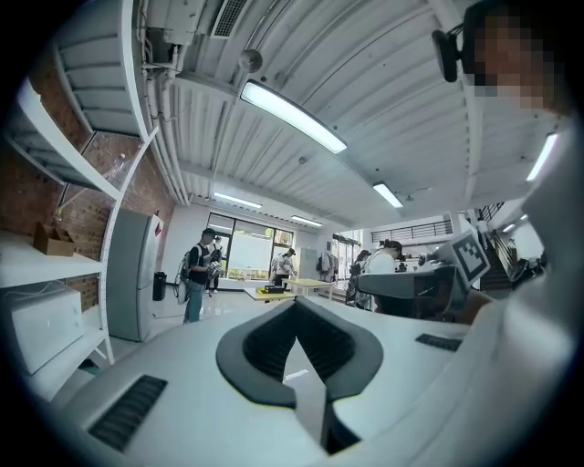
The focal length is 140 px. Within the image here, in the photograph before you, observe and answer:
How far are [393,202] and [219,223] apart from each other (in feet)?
16.361

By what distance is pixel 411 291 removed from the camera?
0.393ft

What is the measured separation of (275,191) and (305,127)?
7.337 feet

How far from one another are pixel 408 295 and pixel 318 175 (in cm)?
267.2

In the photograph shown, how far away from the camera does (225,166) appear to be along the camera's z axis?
239.1cm

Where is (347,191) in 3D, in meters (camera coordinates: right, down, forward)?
(1.219, -0.905, 2.942)

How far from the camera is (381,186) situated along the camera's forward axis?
1950mm

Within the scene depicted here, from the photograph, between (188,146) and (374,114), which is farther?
(188,146)

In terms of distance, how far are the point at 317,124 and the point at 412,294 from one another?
1.461 metres

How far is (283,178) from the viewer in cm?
270.8

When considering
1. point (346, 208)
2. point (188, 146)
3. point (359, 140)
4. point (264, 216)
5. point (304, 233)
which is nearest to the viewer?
point (359, 140)

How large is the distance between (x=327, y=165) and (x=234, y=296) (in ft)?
12.955

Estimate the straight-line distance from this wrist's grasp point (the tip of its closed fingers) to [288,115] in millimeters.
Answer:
1428

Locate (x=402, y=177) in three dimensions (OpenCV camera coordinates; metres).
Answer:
(2.029, -1.012, 2.066)

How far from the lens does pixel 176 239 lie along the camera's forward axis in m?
3.337

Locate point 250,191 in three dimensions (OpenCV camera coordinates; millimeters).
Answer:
(-951, -888, 2926)

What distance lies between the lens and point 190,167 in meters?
2.220

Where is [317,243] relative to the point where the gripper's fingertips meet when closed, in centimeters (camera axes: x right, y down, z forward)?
(103.9, 48.3, 589.1)

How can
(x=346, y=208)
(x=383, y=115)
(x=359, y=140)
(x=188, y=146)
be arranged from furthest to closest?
(x=346, y=208) > (x=188, y=146) > (x=359, y=140) > (x=383, y=115)

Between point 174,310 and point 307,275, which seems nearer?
point 174,310

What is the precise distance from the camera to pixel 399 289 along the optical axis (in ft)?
0.426

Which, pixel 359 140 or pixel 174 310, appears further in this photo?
pixel 174 310

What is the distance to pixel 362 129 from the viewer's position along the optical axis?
1.388 meters

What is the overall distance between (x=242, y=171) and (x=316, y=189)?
1.625 metres

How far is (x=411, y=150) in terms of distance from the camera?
146.0 cm

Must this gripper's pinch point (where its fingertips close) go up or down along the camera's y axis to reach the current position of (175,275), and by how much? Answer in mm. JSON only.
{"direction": "down", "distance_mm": 1196}

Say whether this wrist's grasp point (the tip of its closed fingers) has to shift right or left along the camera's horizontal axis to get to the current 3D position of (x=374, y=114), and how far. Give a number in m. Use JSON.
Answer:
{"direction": "right", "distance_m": 0.920}
